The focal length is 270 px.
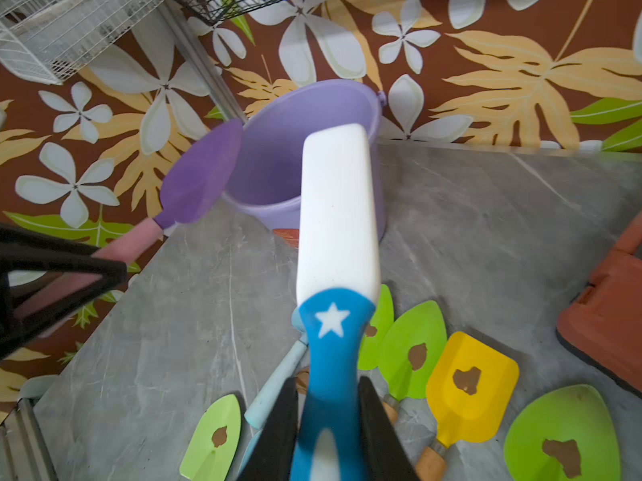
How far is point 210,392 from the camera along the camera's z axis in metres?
0.39

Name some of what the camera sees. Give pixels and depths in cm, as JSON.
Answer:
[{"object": "brush", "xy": [338, 209], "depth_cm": 12.4}]

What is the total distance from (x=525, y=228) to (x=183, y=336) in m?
0.54

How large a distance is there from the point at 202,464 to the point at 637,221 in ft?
1.80

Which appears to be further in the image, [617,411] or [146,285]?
[146,285]

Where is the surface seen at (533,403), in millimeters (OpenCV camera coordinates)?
(195, 139, 245)

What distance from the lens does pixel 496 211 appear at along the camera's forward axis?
0.37 m

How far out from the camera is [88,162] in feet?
1.73

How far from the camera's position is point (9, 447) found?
0.47 metres

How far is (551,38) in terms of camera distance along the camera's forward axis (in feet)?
1.04

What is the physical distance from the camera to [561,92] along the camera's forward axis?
1.155ft

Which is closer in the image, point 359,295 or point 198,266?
point 359,295

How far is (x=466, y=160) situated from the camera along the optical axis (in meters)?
0.43

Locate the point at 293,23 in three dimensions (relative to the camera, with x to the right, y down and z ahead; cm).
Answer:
(-4.6, -34.7, 46.3)

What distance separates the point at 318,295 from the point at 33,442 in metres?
0.67

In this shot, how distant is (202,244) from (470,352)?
1.680 ft

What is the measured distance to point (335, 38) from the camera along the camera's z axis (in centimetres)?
44.7

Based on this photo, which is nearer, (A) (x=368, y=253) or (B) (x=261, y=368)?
(A) (x=368, y=253)
